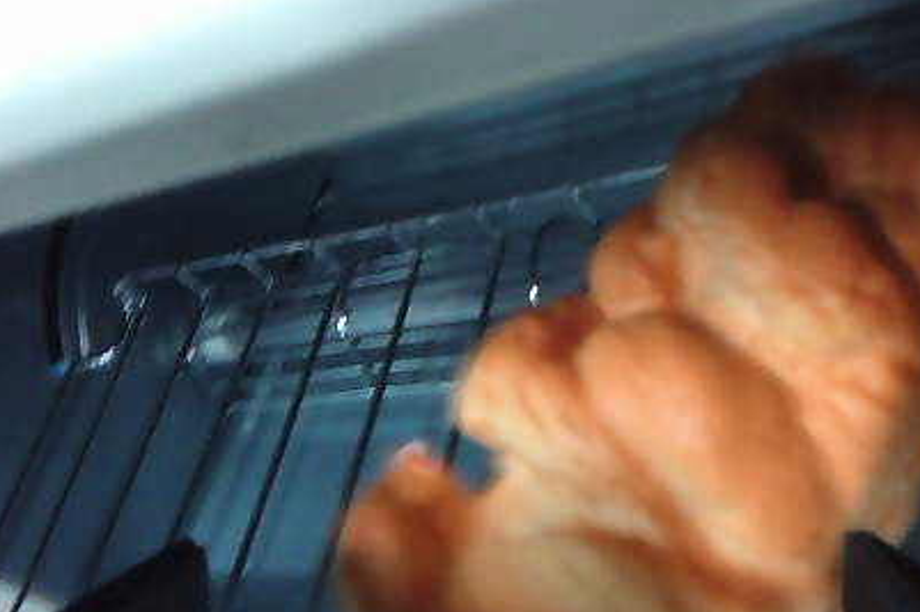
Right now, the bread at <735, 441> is 0.030 meters from the gripper tips.
